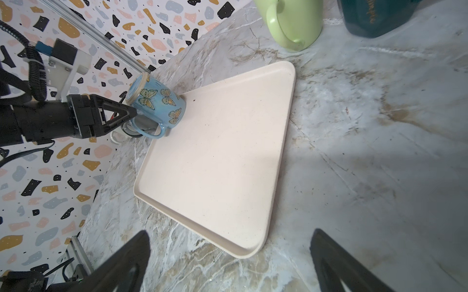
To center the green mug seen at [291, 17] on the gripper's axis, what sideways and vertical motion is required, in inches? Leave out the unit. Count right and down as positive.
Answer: [3.1, -5.2]
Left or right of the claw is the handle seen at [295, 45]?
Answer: right
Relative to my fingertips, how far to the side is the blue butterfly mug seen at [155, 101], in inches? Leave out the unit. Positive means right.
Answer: -6.9
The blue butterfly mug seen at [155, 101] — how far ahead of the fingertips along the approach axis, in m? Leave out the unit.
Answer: 0.309
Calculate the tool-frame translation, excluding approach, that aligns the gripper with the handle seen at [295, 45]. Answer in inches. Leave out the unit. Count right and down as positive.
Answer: [3.5, -4.0]
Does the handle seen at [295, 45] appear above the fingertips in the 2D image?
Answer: yes
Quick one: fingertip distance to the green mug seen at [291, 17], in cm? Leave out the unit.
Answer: 25.1
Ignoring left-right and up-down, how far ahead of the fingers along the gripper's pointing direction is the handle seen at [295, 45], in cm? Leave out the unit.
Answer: 20.8
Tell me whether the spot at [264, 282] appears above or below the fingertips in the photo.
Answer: below
